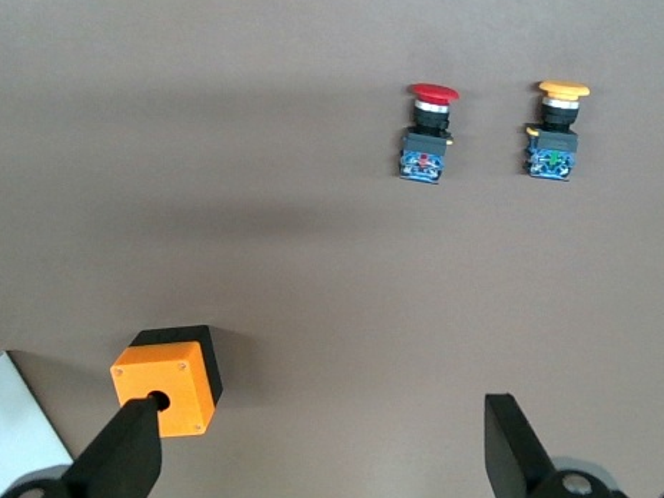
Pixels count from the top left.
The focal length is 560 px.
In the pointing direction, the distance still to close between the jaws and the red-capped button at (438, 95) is 284 millimeters.
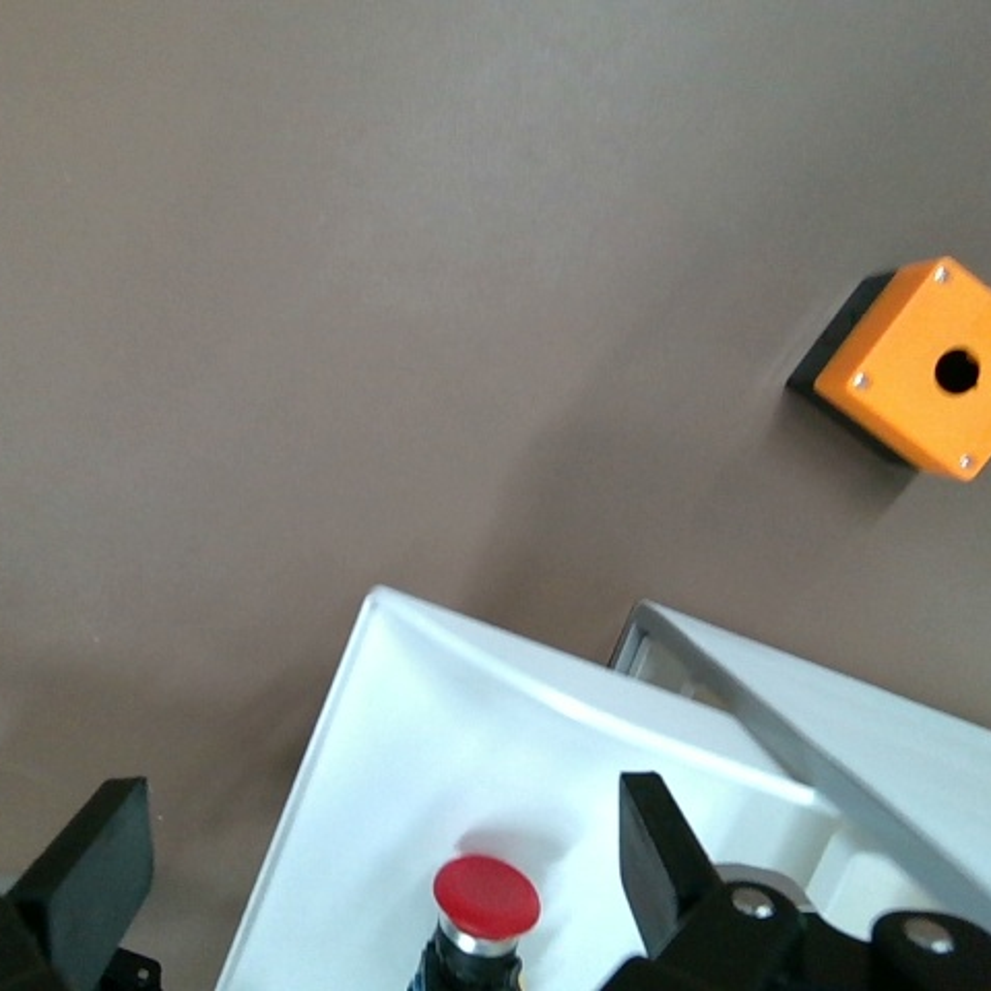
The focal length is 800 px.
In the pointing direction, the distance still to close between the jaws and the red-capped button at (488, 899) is 101 millimeters.
